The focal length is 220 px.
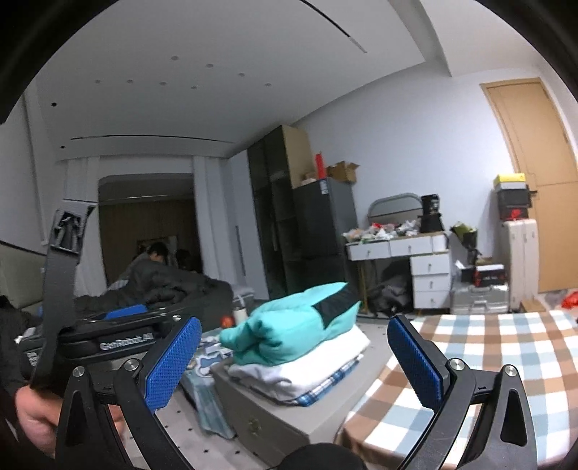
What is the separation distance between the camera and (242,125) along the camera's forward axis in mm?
2419

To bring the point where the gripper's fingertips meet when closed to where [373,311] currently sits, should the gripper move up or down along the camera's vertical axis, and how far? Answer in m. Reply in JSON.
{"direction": "down", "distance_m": 0.507}

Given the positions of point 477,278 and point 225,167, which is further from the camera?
point 225,167

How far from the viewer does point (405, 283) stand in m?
1.728

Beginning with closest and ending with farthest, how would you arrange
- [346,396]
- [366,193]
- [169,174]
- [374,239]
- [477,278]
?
[346,396] → [477,278] → [374,239] → [366,193] → [169,174]

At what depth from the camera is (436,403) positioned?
0.062 m

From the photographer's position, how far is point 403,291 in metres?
1.723

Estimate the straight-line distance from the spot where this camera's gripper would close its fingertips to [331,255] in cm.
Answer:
192.4

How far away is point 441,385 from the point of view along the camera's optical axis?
63mm

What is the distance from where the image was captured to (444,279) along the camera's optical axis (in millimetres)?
1400

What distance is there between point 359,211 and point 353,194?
19.6 cm

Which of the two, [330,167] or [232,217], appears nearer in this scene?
[330,167]

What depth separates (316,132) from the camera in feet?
8.095

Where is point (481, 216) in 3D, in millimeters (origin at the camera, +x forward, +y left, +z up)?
(1431, -1606, 310)

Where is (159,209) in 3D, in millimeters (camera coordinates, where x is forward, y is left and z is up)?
(3702, 2612, 829)

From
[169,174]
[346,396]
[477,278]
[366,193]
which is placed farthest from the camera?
[169,174]

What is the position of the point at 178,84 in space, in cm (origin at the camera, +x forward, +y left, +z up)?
(140.6, 106.4, 152.2)

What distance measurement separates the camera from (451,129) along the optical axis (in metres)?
1.469

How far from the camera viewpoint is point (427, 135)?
1.637 meters

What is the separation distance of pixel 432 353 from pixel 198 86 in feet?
7.712

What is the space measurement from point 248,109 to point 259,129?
485 millimetres

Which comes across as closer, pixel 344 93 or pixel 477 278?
pixel 477 278

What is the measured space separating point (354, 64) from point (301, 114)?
3.338 ft

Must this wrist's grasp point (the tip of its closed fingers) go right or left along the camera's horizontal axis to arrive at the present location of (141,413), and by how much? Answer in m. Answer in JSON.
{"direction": "left", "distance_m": 0.052}

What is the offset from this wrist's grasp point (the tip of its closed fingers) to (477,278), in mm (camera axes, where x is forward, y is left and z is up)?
(941, -1148, -132)

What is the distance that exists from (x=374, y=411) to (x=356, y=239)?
167.9 cm

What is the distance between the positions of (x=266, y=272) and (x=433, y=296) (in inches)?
75.41
